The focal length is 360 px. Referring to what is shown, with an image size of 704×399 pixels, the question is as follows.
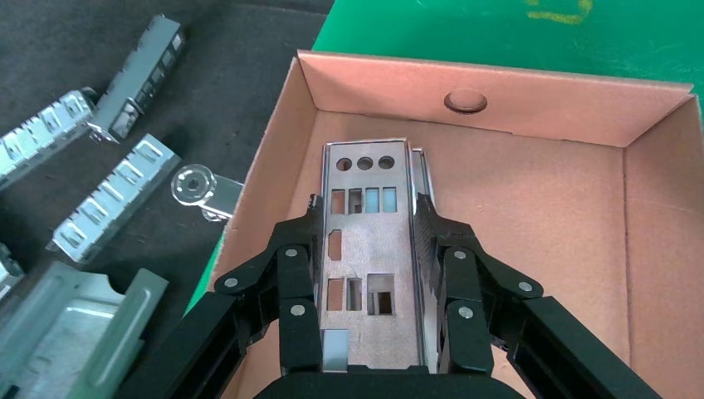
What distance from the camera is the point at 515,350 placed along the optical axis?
0.359 feet

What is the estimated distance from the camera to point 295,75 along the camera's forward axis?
0.628ft

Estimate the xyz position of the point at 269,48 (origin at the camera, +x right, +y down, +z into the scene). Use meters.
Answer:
(-0.080, -0.149, 0.345)

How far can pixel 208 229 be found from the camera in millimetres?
277

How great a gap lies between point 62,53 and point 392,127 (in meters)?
0.392

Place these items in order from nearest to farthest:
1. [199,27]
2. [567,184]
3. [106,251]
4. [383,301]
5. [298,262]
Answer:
[298,262] → [383,301] → [567,184] → [106,251] → [199,27]

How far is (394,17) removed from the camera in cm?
24.9

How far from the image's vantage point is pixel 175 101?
1.098ft

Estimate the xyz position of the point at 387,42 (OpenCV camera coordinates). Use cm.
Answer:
(2.3, -10.8, 24.2)

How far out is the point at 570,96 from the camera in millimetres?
166

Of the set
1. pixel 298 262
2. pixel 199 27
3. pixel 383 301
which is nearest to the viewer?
pixel 298 262

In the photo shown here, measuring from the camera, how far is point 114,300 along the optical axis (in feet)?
0.848

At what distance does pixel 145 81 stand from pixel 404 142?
10.54 inches

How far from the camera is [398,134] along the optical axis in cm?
21.5

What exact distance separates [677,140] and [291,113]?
7.15 inches

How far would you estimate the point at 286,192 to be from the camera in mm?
205

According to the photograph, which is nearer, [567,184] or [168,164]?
[567,184]

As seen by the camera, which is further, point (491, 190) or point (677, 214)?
point (491, 190)

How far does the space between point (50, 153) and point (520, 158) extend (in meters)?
0.390

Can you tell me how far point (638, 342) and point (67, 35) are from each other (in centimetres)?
56.0

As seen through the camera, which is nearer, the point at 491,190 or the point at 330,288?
the point at 330,288

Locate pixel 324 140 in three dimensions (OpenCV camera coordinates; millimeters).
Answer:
(-17, -39, 221)

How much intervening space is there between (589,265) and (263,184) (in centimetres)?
16.8
